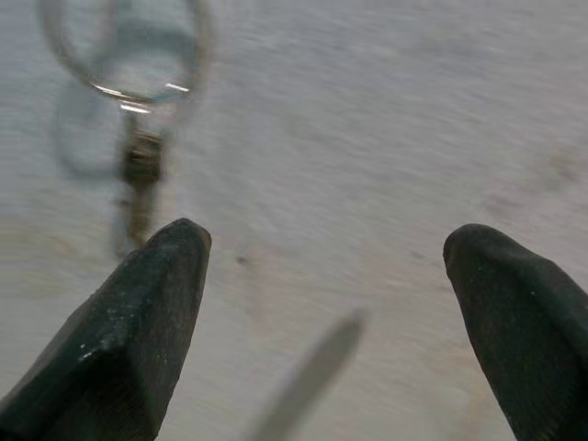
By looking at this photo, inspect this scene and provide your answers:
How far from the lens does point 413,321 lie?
145 mm

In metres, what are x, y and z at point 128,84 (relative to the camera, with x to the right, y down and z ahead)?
(-0.050, -0.040, 0.114)

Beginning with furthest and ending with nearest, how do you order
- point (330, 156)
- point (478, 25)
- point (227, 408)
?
point (227, 408) → point (330, 156) → point (478, 25)

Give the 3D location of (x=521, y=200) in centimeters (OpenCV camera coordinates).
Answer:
(7.3, -0.5, 11.9)

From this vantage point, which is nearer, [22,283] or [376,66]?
[376,66]

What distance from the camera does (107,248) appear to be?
144 mm

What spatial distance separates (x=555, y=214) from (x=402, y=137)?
0.186 ft

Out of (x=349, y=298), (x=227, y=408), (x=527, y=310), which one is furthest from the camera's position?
(x=227, y=408)

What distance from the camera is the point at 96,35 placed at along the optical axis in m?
0.11

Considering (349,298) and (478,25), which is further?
(349,298)

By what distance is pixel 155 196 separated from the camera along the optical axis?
0.431 ft

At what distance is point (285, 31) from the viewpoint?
10.2cm

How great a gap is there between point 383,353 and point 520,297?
9.5cm

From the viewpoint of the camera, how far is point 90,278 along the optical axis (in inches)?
6.00

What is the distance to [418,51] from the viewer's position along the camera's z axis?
0.10m

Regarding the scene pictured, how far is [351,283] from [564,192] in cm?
7.5

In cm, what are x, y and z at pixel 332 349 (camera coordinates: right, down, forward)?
(1.7, 5.7, 15.9)

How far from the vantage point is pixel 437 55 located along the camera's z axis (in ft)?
0.33

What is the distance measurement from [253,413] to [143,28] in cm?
17.7

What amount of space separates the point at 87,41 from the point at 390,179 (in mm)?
100

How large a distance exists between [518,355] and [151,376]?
6.8cm

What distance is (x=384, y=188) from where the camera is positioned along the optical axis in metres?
0.12

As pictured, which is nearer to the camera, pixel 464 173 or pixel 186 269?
pixel 186 269
